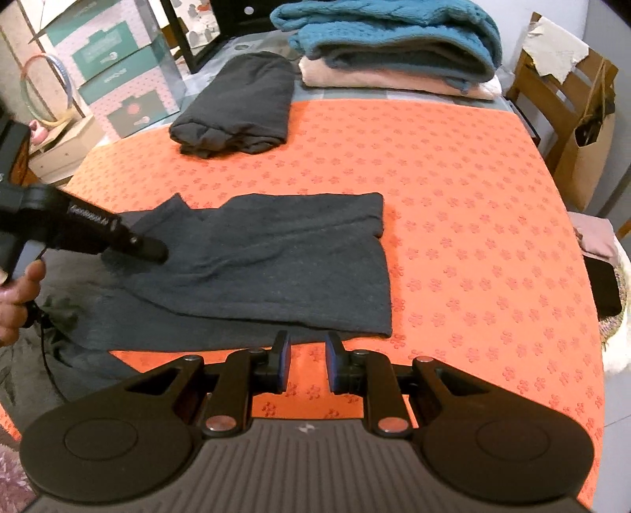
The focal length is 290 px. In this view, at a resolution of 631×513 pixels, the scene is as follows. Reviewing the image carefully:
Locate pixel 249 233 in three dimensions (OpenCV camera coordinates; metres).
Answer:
(-0.053, -0.028, 0.259)

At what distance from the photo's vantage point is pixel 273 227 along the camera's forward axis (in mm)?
261

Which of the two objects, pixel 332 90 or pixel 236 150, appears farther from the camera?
pixel 332 90

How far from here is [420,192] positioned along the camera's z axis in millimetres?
272

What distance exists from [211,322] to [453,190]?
263 mm

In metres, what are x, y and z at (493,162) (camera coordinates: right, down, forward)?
(0.220, -0.120, 0.280)

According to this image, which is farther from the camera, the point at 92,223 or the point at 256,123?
the point at 256,123

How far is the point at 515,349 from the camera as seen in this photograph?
18.3cm

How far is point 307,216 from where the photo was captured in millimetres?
262

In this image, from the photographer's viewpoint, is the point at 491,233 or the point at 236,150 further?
the point at 236,150

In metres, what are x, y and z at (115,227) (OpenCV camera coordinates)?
(-0.141, -0.027, 0.179)

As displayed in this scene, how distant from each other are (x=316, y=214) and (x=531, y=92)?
104.8cm

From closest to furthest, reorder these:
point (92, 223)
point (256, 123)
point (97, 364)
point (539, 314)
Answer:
point (92, 223)
point (539, 314)
point (97, 364)
point (256, 123)

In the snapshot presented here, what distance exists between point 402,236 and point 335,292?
8.0 cm

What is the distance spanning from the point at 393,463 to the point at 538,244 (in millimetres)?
282

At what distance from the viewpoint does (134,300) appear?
24.7cm

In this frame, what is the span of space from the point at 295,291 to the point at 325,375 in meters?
0.07

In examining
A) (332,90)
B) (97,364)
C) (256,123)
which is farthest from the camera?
(332,90)

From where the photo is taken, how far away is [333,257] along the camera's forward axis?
0.24 m

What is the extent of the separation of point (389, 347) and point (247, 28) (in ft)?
3.12

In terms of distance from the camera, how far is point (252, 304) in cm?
23.1

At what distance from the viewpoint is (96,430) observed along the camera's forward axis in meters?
0.04

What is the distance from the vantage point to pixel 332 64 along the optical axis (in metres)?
0.34
